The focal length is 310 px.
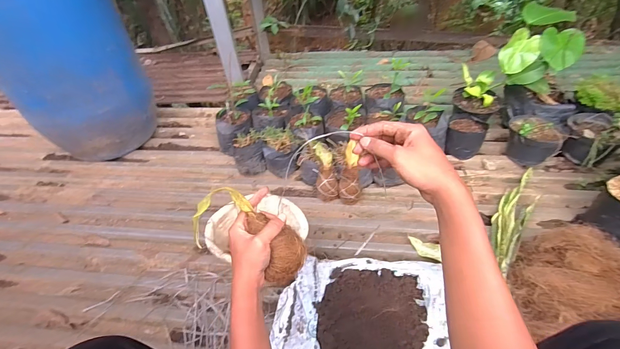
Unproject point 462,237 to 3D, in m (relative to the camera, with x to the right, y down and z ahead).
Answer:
(0.168, 0.069, 0.337)

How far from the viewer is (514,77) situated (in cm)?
107.6

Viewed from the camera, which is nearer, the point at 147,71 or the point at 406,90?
the point at 406,90

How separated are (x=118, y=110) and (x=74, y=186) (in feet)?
1.10

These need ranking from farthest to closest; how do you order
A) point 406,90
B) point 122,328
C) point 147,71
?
1. point 147,71
2. point 406,90
3. point 122,328

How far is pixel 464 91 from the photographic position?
3.726 feet

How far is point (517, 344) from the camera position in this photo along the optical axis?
0.966 ft

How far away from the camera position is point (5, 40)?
904 mm

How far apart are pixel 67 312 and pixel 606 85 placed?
1.80 m

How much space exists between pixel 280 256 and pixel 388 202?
2.077 ft

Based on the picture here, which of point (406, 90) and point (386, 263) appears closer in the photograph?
point (386, 263)

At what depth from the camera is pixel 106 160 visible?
4.156 feet

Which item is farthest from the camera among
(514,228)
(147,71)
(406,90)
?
(147,71)

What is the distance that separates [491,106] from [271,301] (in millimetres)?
1021

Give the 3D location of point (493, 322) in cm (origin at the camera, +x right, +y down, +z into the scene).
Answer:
(18.3, 14.8, 30.7)

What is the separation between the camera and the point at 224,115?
1178 mm

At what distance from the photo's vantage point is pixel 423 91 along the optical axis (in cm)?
141.7

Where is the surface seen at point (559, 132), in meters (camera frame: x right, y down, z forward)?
(0.808, -0.135, 0.994)

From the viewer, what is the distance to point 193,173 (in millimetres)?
1198

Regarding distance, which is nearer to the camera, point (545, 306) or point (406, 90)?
point (545, 306)

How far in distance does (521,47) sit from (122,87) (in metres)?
1.43

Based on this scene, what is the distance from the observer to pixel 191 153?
49.97 inches

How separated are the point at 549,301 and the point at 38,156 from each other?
1851 mm
